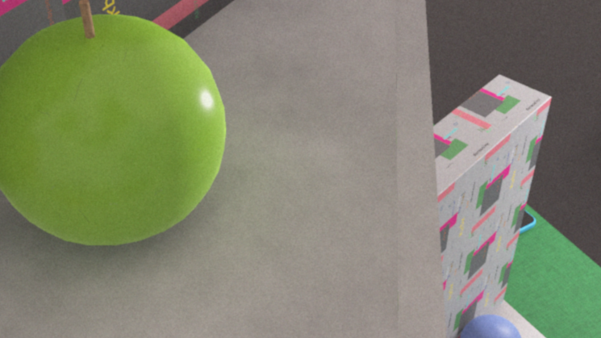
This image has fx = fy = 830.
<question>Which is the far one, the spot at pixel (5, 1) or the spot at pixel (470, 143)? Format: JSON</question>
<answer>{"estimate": "spot at pixel (470, 143)"}</answer>
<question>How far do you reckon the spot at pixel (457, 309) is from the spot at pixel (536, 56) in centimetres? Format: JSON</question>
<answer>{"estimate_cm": 180.0}</answer>
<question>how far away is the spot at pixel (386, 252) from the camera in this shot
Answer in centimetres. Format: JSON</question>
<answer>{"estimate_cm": 24.2}</answer>
